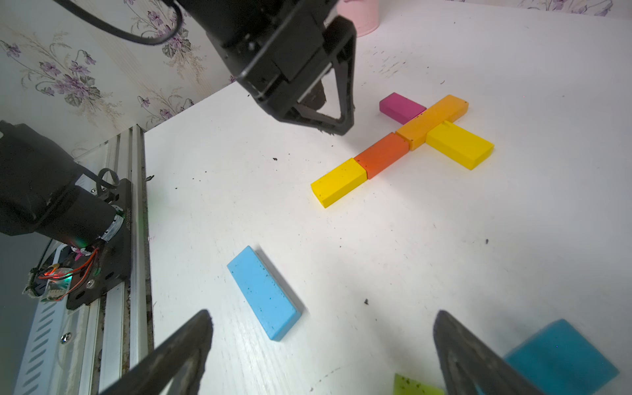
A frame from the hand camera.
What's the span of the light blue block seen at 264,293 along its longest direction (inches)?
3.4 inches.
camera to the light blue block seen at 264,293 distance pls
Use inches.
7.9 inches.
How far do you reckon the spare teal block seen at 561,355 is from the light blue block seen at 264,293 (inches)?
8.1 inches.
